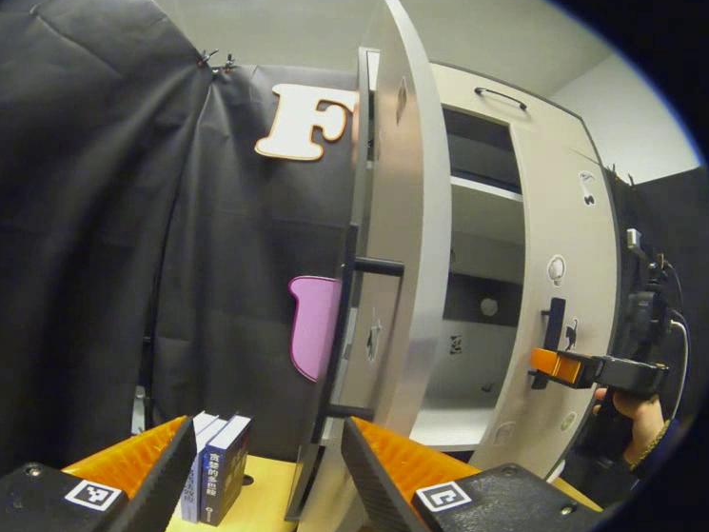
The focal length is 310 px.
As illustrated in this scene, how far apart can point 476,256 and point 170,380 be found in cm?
75.8

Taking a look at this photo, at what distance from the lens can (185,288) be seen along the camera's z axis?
570 millimetres

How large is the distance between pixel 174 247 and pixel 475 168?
0.71 m

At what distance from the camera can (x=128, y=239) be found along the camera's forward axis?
443mm

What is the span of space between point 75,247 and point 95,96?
0.961 feet

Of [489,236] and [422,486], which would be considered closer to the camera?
[422,486]

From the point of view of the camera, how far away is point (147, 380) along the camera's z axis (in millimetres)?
504

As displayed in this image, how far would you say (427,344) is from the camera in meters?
0.13

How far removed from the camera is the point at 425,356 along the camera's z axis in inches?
5.02

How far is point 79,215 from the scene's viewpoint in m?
0.32

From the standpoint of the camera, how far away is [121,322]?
436mm

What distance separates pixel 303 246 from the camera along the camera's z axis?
2.194ft

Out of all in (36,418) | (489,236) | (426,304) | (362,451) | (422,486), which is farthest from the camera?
(489,236)

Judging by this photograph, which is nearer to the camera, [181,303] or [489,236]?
[181,303]

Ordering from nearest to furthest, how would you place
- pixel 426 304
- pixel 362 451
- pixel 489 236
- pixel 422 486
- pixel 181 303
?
pixel 422 486 < pixel 362 451 < pixel 426 304 < pixel 181 303 < pixel 489 236

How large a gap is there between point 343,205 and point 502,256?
404mm

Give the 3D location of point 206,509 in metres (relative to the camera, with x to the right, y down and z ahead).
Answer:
(-0.219, 0.491, 0.322)

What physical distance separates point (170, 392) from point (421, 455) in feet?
2.13

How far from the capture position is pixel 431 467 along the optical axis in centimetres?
8.5

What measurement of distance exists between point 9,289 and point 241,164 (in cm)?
60.5

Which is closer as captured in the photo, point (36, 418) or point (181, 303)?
point (36, 418)

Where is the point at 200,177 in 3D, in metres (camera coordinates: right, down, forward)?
(-0.341, -0.243, 0.613)

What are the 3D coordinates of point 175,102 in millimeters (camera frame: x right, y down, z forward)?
(-372, -449, 520)
